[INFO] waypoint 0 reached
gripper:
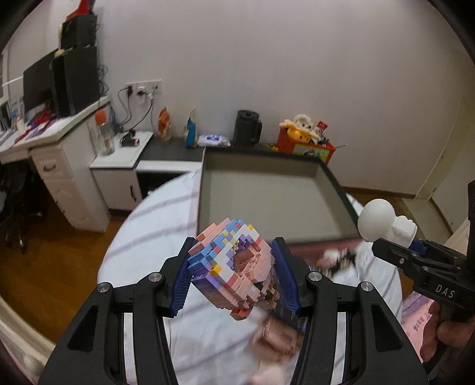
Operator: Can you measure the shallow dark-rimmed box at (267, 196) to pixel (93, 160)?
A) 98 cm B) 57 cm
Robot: A) 98 cm
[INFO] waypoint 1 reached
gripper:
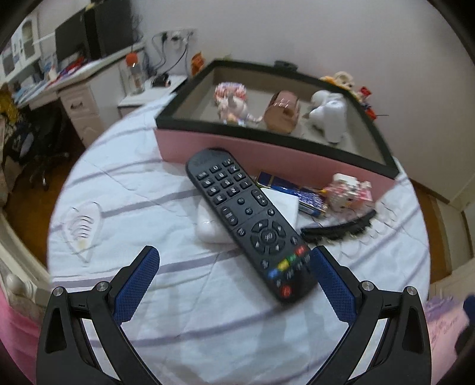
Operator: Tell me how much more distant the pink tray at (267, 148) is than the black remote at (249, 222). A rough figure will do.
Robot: 3 cm
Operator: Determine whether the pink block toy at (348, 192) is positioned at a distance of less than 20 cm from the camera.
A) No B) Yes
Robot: B) Yes
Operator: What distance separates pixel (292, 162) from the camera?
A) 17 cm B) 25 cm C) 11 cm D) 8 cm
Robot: A) 17 cm
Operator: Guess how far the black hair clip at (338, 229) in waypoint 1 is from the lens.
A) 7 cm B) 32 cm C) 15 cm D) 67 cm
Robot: C) 15 cm
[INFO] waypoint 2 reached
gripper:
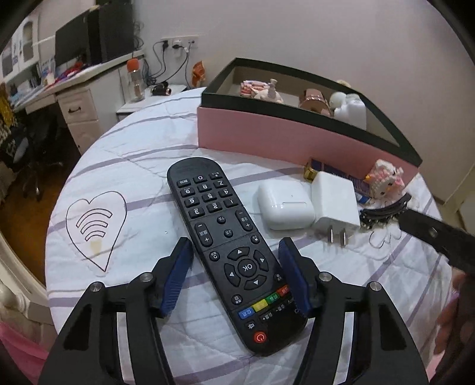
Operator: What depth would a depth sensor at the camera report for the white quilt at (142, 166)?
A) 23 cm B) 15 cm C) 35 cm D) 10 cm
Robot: B) 15 cm
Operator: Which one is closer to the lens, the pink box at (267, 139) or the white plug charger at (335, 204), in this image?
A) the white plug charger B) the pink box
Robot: A) the white plug charger
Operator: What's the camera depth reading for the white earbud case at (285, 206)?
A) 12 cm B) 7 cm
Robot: A) 12 cm
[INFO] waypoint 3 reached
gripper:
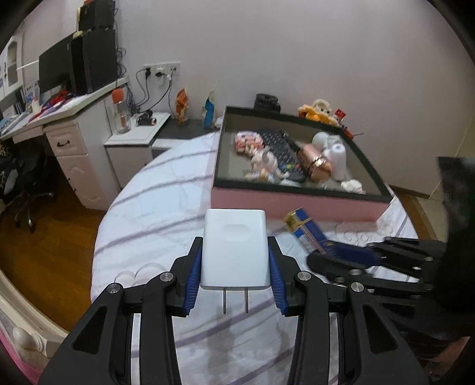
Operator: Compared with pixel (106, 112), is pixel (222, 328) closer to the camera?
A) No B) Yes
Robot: B) Yes
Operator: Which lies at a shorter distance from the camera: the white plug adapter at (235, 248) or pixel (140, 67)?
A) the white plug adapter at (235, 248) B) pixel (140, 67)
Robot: A) the white plug adapter at (235, 248)
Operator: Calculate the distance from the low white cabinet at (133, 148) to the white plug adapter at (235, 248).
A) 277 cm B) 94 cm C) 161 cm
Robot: B) 94 cm
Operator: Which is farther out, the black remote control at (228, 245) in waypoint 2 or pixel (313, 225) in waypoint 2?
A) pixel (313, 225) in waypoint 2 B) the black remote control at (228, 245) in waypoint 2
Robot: A) pixel (313, 225) in waypoint 2
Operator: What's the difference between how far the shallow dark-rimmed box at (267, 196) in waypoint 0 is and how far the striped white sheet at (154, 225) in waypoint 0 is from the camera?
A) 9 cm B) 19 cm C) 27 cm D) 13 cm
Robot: A) 9 cm
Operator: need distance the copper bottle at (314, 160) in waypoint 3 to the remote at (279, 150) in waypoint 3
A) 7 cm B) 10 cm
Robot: A) 7 cm
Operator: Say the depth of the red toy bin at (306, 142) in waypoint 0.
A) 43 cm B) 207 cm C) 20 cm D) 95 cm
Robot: D) 95 cm
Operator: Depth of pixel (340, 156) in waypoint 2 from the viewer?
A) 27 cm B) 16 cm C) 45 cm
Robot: B) 16 cm
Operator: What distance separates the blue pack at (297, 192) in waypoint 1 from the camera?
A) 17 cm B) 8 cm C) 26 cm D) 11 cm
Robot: A) 17 cm
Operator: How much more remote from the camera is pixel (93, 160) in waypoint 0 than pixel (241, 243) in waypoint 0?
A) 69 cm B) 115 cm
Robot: A) 69 cm
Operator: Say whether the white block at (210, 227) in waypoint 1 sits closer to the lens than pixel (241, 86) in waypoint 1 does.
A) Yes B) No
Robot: A) Yes
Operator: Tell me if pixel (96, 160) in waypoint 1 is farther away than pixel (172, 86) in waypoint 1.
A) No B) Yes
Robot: A) No
